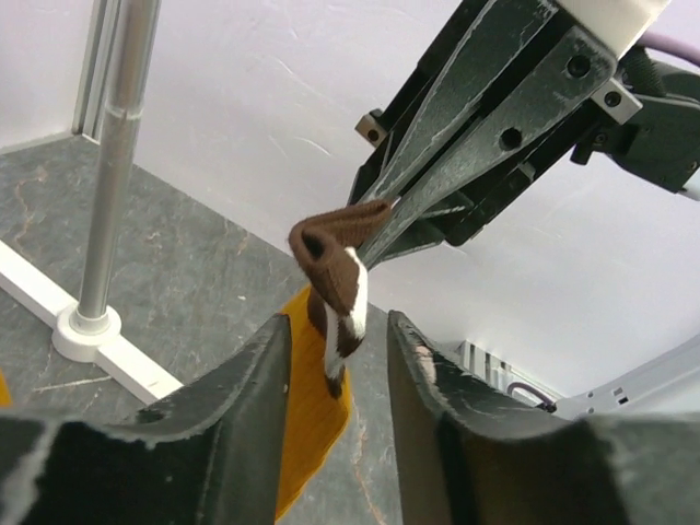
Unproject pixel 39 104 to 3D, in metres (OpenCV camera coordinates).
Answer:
(-0.449, -0.229, 0.673)

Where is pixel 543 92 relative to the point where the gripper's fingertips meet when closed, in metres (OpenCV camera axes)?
(0.074, -0.081, 0.023)

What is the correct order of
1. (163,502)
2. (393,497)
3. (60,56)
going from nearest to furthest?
(163,502) → (393,497) → (60,56)

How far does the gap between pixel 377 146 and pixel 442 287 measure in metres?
0.557

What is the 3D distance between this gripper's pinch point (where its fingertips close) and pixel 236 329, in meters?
0.454

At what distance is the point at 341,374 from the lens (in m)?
0.149

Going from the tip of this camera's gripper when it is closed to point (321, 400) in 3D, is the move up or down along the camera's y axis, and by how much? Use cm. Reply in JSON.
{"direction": "down", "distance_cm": 2.8}

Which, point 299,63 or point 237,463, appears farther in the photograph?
point 299,63

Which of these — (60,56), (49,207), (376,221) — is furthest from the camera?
(60,56)

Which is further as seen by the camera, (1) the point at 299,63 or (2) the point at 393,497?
(1) the point at 299,63

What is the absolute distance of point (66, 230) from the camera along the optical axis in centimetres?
57.3

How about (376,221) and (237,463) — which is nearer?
(237,463)

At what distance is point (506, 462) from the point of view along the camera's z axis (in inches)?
1.75

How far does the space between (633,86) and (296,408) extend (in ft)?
0.750

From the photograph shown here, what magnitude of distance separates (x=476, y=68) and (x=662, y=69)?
0.454 feet

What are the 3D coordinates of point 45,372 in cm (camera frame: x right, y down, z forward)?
(-27.7, 10.0, 42.3)

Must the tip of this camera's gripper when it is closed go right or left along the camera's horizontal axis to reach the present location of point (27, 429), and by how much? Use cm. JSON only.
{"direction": "left", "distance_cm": 1.9}

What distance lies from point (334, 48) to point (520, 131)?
0.536 m

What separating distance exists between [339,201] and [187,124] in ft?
0.887

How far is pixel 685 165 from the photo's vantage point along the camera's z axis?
0.267 m

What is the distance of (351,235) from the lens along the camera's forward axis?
6.27 inches

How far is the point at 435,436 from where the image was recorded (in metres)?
0.071

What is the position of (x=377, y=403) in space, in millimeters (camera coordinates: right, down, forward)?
(35, 176, 591)

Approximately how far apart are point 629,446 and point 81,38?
0.843 m

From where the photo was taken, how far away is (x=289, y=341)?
0.134 m

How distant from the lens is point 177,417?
0.236 ft

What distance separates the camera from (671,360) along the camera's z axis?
0.409 meters
